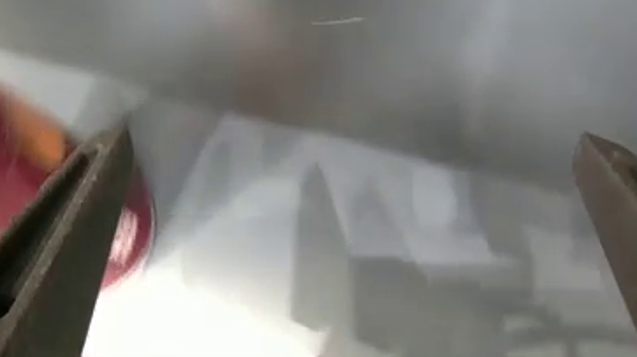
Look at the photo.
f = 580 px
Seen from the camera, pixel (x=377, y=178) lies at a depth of 24.3 cm.
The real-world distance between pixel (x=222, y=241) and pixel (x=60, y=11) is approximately 17.1 cm.
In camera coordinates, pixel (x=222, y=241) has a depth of 24.5 cm.
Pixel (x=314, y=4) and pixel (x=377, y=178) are 9.9 cm apart.
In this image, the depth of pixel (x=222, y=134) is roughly 26.5 cm.
